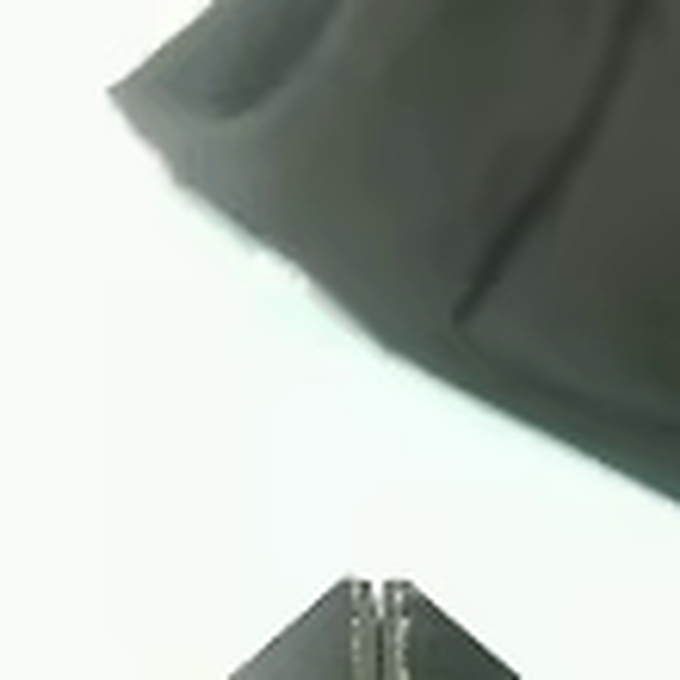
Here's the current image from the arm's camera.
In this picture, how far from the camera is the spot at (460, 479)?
It's roughly 0.356 metres from the lens.

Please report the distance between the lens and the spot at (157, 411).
About 0.327 metres from the camera.

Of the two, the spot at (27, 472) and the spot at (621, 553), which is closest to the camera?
Looks like the spot at (27, 472).

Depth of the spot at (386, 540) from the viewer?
It's 0.350 metres away.

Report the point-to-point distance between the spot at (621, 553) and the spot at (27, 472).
About 0.152 metres.

